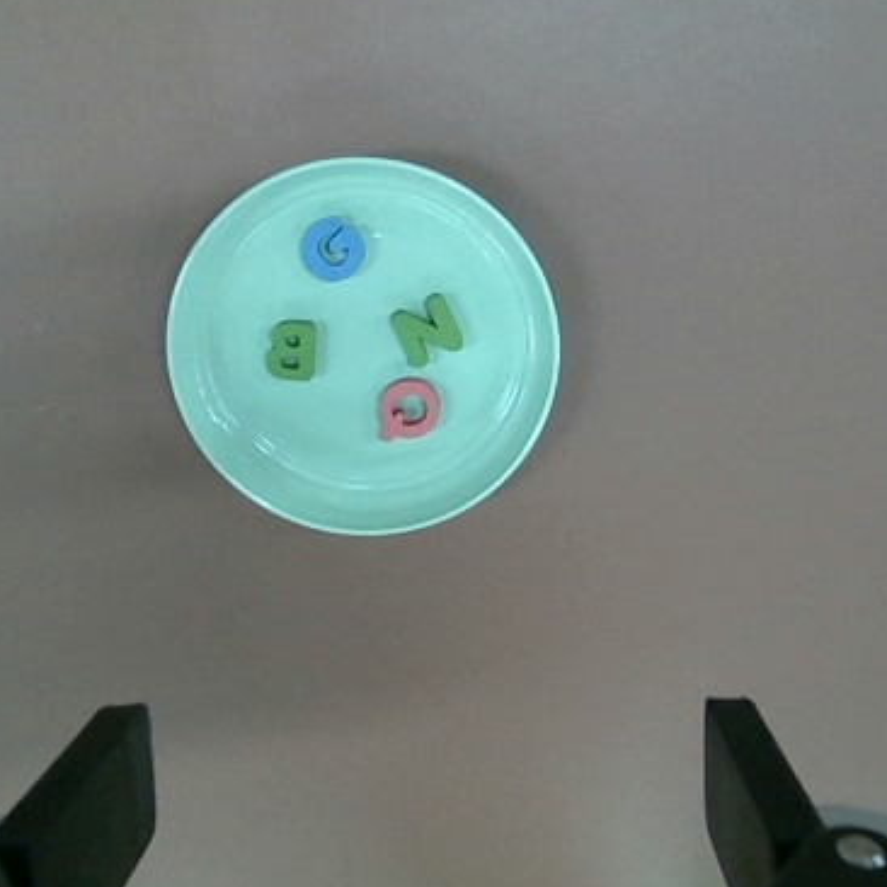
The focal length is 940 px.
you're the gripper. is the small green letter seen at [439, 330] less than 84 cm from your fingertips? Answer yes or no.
Yes

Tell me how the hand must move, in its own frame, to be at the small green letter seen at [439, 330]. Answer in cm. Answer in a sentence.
The gripper should go 1.2 cm left, 4.6 cm up and 33.5 cm forward.

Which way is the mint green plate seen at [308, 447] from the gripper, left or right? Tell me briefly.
Left, judging by the image.

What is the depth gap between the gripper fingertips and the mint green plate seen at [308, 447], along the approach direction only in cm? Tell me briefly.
Something like 34.6 cm.

